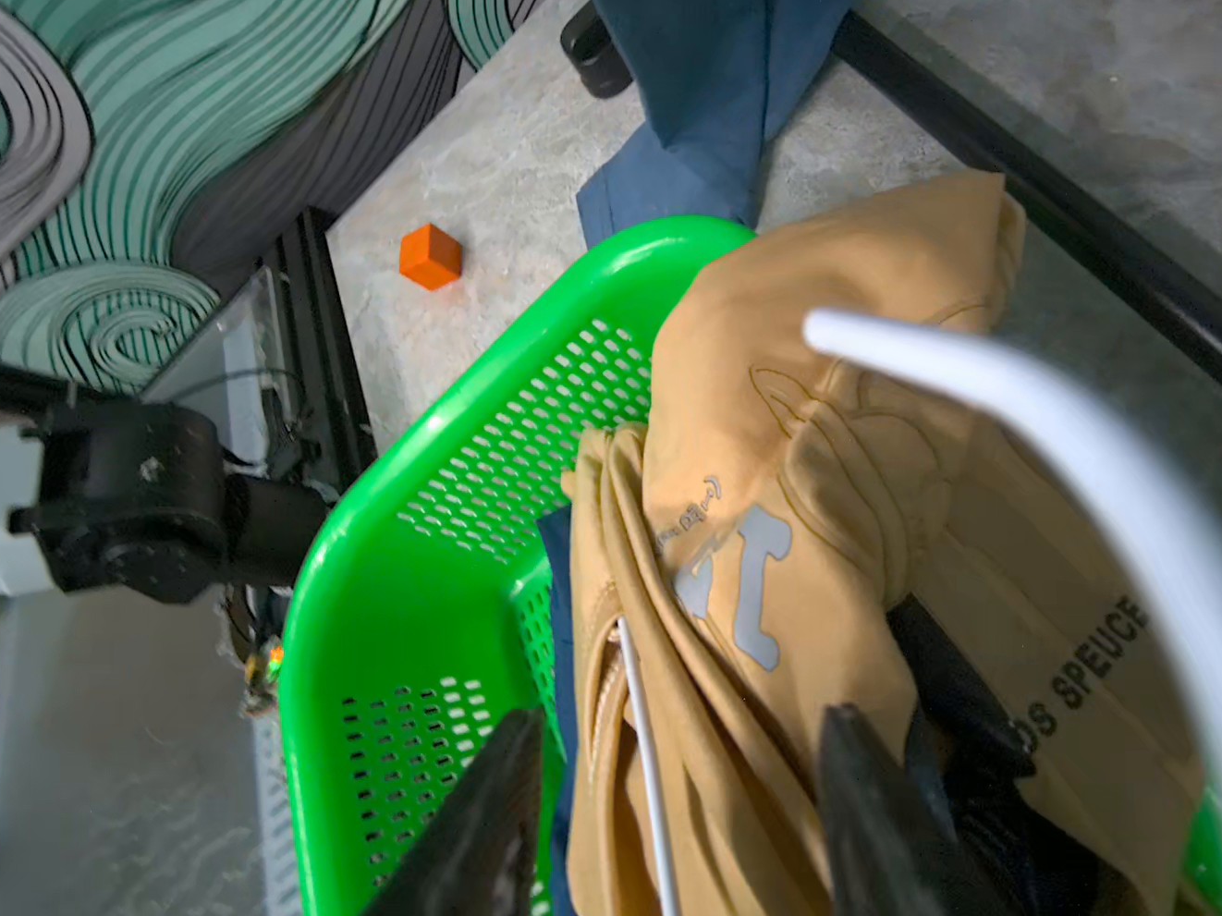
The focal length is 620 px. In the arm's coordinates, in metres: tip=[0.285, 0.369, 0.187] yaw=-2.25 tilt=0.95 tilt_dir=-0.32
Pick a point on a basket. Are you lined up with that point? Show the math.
Basket: pixel (421, 642)
Spot straight below the gripper: (745, 725)
Gap right in the image: about -0.206 m
Gap up in the image: about 0.020 m
Image right, in the arm's axes = (cos(yaw), sin(yaw)) = (cos(-2.25), sin(-2.25)) = (-0.628, -0.778)
Image up, in the arm's axes = (-sin(yaw), cos(yaw)) = (0.778, -0.628)
Move = gap right * image right + gap up * image up = -0.206 * (-0.628, -0.778) + 0.020 * (0.778, -0.628) = (0.145, 0.148) m
Target = tip + move = (0.285, 0.369) + (0.145, 0.148) = (0.430, 0.517) m
Length of the move = sqrt(0.145^2 + 0.148^2) = 0.207 m
Lined up (within 0.02 m)? 0.207 >= 0.02, so no
